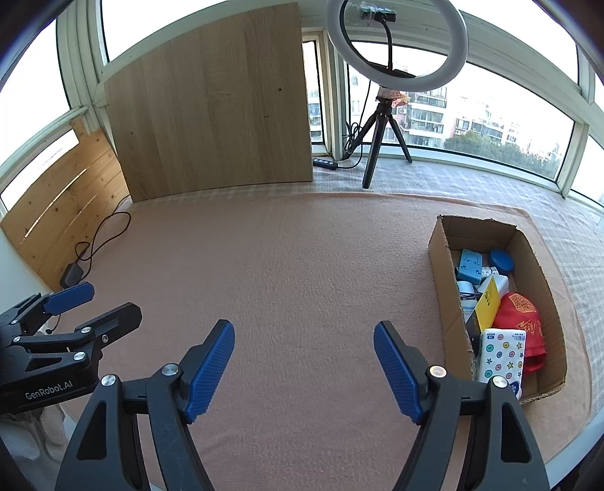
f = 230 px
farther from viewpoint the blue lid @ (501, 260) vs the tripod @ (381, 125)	The tripod
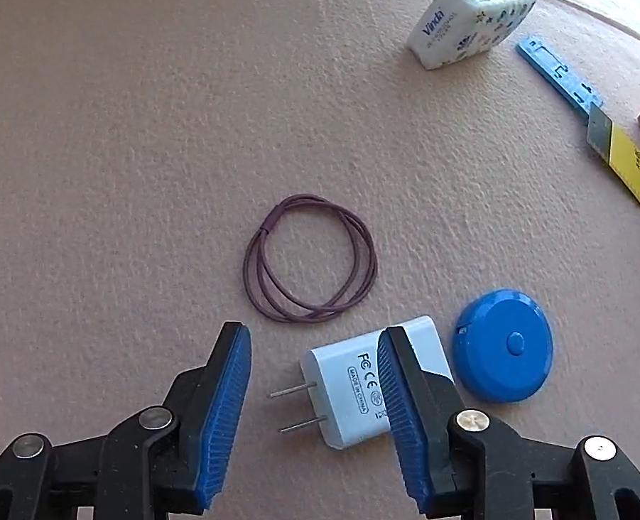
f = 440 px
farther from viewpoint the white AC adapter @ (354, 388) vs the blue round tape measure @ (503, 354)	The blue round tape measure
